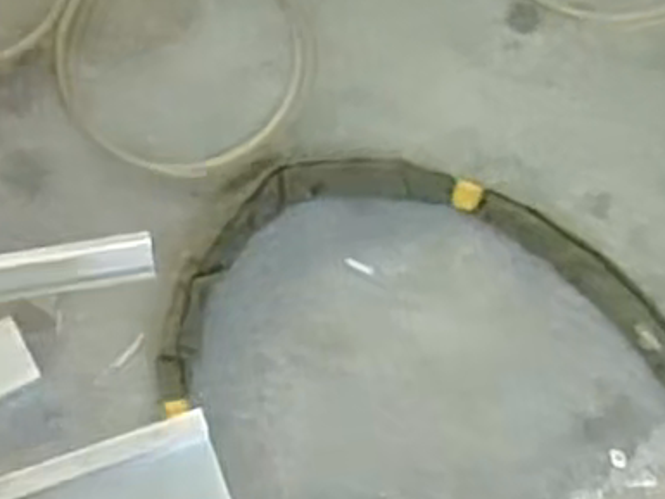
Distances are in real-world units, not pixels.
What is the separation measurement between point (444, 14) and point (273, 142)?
294 millimetres

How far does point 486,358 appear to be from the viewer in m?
1.43

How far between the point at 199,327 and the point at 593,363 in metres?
0.47

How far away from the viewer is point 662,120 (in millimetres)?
1625

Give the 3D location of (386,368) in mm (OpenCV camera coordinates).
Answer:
(60, 138, 1413)

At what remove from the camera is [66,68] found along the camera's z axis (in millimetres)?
1499

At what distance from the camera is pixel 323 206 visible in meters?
1.46

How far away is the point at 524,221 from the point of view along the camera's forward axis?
4.912ft

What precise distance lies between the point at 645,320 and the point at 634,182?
20.8 cm

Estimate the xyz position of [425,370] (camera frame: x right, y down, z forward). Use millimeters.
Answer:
(106, 139, 1417)

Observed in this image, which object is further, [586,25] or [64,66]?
[586,25]

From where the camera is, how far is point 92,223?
1439 mm

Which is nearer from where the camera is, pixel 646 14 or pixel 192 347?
pixel 192 347

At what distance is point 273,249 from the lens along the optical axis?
1.44 m

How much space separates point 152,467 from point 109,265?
0.22 metres

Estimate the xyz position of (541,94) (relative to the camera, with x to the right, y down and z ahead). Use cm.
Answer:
(27.7, -20.8, 160.4)

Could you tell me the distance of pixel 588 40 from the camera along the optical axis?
5.390 feet

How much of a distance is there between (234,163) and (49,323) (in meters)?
0.30

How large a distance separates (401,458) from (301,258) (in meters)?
0.26

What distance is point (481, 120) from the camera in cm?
158.3

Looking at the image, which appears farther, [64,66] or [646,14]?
[646,14]
